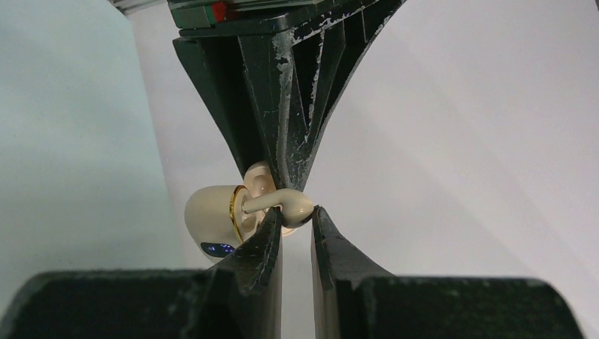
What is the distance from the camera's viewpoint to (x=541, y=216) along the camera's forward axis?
0.612 metres

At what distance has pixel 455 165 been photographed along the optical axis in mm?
633

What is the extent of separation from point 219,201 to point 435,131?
590 millimetres

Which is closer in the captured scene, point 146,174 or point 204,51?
point 204,51

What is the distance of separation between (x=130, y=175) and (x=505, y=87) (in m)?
0.725

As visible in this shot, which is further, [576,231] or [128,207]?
[576,231]

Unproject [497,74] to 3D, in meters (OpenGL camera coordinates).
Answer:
(0.395, 0.188, -0.642)

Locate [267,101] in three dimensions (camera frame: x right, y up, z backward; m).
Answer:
(-0.012, 0.026, -0.124)

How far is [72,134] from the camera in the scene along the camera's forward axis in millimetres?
443

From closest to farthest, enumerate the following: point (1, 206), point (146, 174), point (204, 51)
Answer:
point (204, 51) → point (1, 206) → point (146, 174)

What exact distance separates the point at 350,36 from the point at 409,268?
56.6 cm

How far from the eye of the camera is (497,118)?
635 mm

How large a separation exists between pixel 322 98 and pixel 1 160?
368 mm

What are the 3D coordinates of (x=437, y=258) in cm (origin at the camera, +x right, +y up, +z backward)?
(26.7, -17.3, -61.9)

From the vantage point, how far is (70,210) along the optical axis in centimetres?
40.3

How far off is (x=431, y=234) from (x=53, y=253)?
0.598m

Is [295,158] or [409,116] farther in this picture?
[409,116]

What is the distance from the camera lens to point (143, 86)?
0.684m

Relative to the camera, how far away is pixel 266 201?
0.139 meters

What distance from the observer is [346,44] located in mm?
154

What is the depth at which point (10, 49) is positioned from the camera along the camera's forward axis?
38.2cm

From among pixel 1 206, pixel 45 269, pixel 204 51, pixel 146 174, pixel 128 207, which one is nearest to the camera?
pixel 204 51

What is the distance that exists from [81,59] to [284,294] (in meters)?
0.537
